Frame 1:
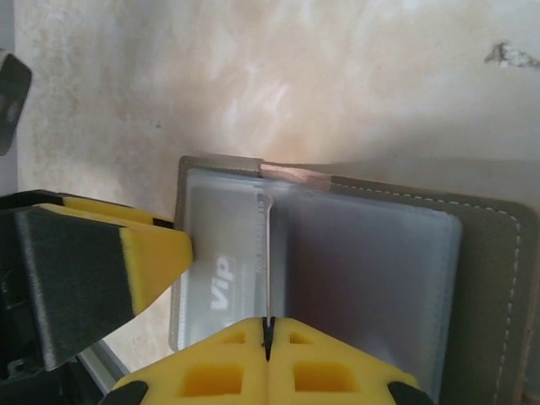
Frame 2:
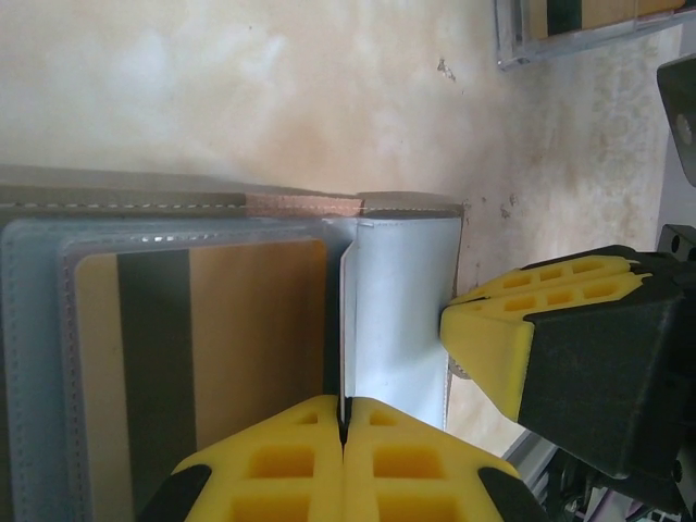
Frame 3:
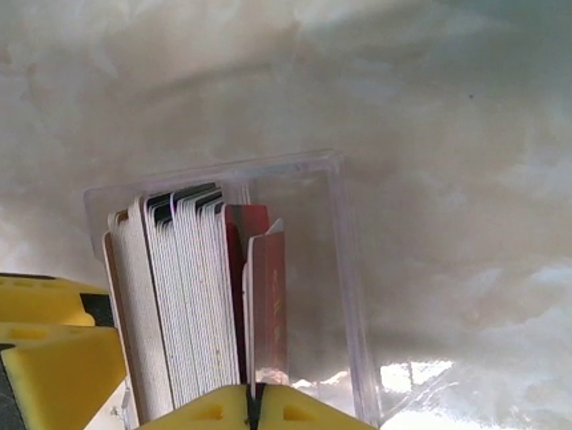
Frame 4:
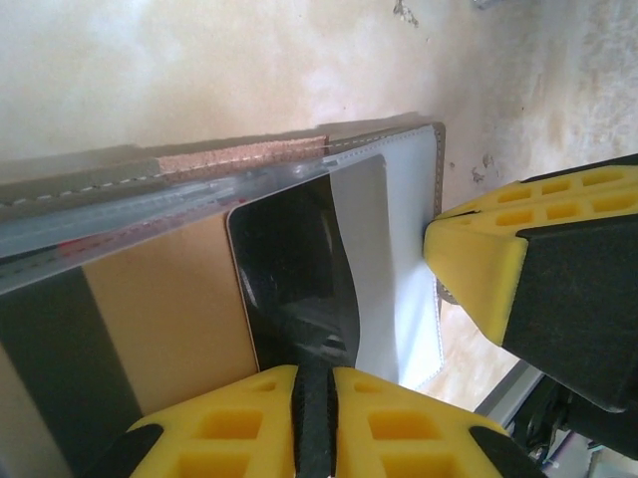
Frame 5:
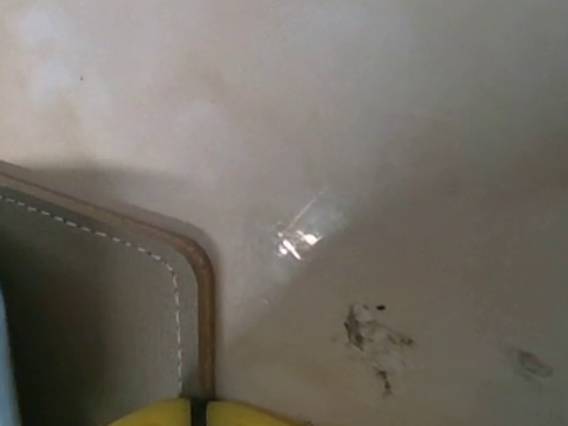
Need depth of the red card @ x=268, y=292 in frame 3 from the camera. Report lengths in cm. about 13.0 centimetres
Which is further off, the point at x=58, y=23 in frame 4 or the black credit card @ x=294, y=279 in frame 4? the black credit card @ x=294, y=279 in frame 4
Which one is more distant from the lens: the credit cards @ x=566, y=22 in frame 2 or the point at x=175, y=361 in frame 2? the credit cards @ x=566, y=22 in frame 2
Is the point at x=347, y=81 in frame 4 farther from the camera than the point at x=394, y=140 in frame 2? no
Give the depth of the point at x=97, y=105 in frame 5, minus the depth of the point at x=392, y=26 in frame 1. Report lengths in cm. -2.5 centimetres
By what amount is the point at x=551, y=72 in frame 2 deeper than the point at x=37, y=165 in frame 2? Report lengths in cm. about 15.2 centimetres
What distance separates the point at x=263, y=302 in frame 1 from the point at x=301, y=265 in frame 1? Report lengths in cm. about 2.3 centimetres
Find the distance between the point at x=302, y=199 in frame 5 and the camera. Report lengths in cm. about 7.3 centimetres
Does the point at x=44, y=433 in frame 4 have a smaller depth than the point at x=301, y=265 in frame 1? yes
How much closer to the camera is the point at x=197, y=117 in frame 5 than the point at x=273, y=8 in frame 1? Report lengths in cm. 6.9 centimetres
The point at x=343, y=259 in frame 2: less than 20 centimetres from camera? yes
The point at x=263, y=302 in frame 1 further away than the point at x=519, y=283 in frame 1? yes
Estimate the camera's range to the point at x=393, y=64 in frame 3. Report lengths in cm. about 17.0 centimetres
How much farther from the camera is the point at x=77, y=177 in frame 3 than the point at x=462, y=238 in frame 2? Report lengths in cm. 6.1 centimetres
